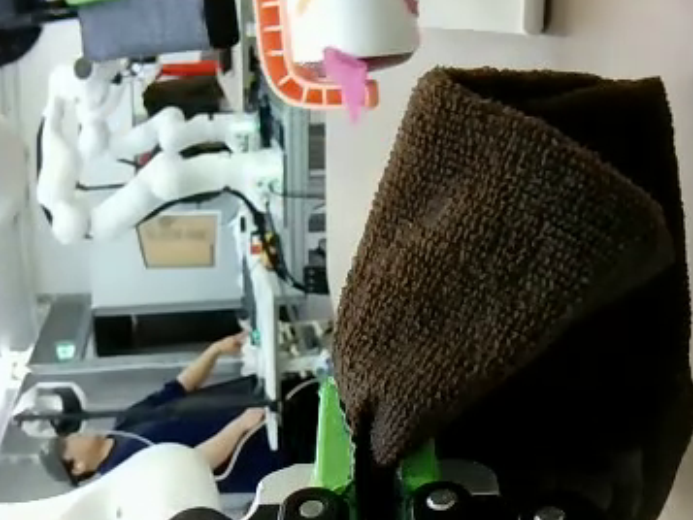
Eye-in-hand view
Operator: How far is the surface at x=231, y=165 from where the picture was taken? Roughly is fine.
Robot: 2.1 metres
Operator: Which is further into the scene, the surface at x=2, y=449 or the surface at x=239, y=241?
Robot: The surface at x=2, y=449
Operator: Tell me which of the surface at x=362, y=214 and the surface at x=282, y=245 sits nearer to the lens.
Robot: The surface at x=362, y=214
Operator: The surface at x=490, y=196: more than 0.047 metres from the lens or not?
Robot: Yes
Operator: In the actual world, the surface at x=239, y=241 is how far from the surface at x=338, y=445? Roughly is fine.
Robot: 2.8 metres
